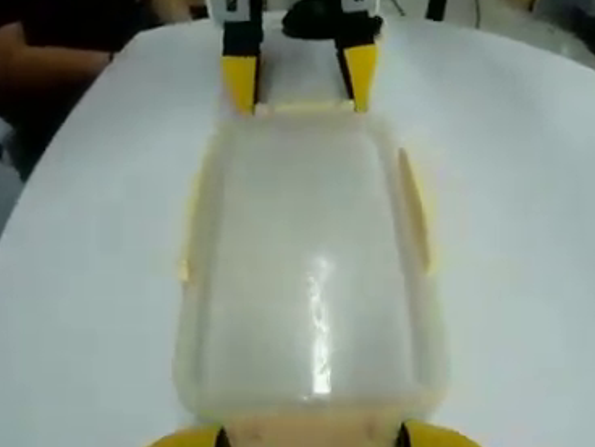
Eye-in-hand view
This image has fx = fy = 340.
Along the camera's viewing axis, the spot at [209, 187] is 0.189 m out.
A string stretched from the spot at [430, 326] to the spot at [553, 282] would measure 0.083 m.
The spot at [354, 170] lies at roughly 0.193 m from the camera.
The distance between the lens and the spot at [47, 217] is 0.185 m.
